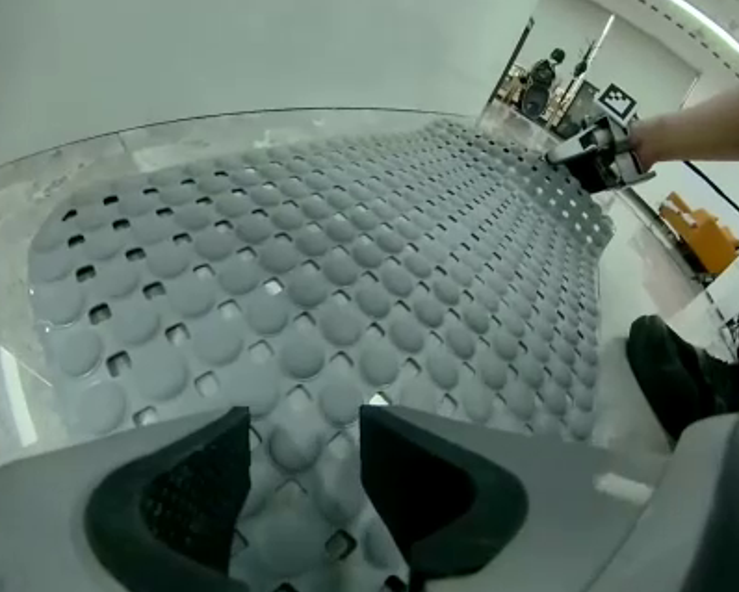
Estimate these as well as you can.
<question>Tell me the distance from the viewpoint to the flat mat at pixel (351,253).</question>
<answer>19.7 centimetres</answer>
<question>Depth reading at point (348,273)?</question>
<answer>18.4 centimetres</answer>
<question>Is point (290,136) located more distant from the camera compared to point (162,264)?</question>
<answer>yes</answer>
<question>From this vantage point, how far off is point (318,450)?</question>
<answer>11.4 centimetres</answer>
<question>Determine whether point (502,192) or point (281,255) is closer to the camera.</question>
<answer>point (281,255)</answer>
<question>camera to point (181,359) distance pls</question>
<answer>10.6 centimetres</answer>
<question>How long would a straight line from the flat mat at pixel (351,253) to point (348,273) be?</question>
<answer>2.1 centimetres</answer>
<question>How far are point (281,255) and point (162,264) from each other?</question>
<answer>7.2 centimetres</answer>
